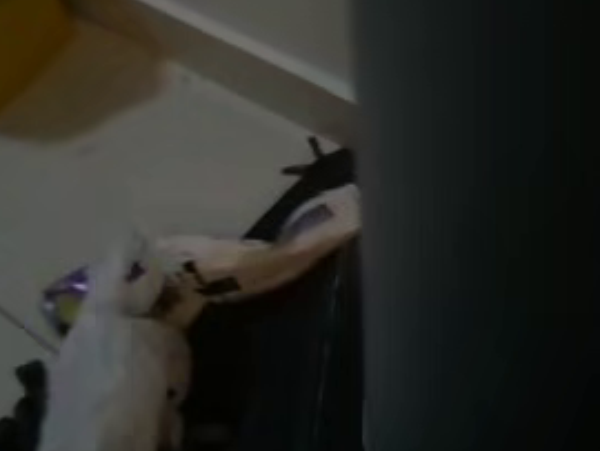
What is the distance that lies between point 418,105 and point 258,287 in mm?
782

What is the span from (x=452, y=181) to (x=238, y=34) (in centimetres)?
90.7

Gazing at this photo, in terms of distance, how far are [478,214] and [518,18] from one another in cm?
1.2

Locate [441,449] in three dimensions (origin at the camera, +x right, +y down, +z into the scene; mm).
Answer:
(9, 15, 60)

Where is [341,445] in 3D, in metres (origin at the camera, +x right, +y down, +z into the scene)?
(0.003, 0.016, 0.067)

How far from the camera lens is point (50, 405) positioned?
2.362 feet

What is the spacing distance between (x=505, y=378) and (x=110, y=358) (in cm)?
69.2

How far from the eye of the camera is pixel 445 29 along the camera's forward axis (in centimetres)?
4.5

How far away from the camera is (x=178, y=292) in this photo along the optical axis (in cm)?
81.7

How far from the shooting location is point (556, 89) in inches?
1.71

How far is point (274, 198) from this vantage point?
3.032 ft

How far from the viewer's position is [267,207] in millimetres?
916

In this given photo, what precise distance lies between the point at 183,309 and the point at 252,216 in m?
0.135

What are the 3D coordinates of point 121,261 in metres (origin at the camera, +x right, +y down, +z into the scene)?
(-0.145, 0.028, 0.777)

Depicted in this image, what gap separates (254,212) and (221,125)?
12.8 centimetres

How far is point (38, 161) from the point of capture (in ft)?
3.323

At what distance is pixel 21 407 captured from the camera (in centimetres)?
77.0

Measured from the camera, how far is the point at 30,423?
2.493 feet
